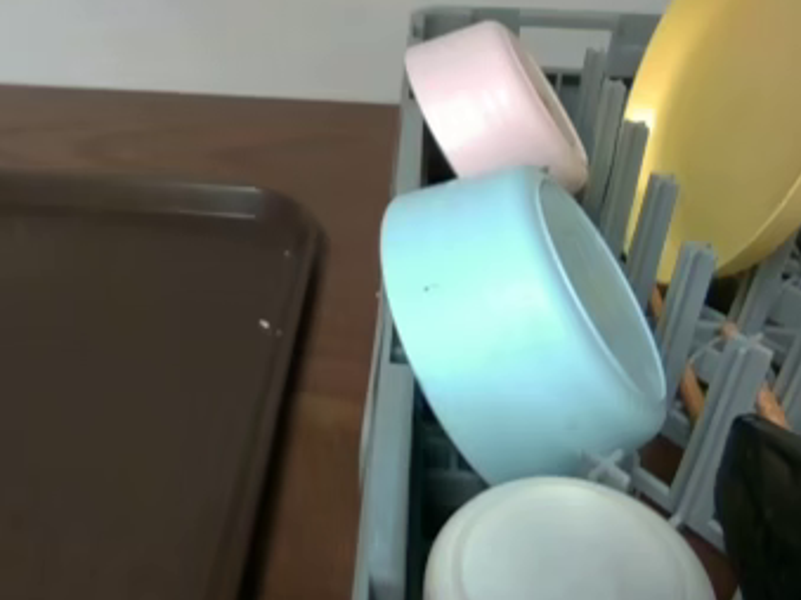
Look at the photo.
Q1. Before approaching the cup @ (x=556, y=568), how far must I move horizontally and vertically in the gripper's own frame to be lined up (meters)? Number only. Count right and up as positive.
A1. [0.047, -0.059]

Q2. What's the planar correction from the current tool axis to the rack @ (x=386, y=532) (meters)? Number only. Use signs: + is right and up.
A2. [0.013, -0.063]

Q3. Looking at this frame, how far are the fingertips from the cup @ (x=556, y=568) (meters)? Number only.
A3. 0.085

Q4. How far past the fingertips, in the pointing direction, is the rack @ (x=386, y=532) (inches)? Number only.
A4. 2.0

